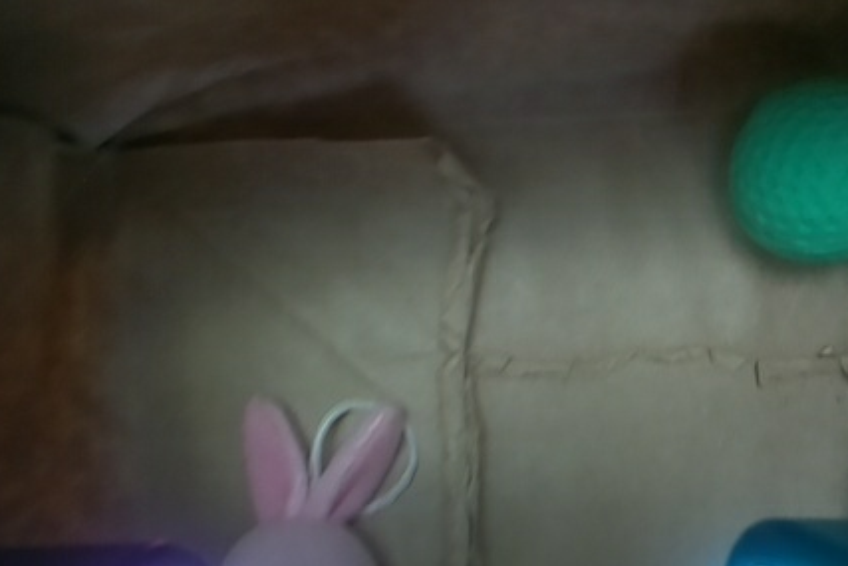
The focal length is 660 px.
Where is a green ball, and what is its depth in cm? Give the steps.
Position in the image: (831, 157)
Edges: (832, 80), (832, 261)
Span in the image = 261 - 80 = 181 px
Real span ≈ 3.7 cm
Depth = focal length · real span / span in the image = 660 · 3.7 / 181 = 13.5 cm
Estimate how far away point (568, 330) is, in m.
0.167
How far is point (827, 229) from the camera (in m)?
0.132
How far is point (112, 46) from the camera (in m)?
0.118
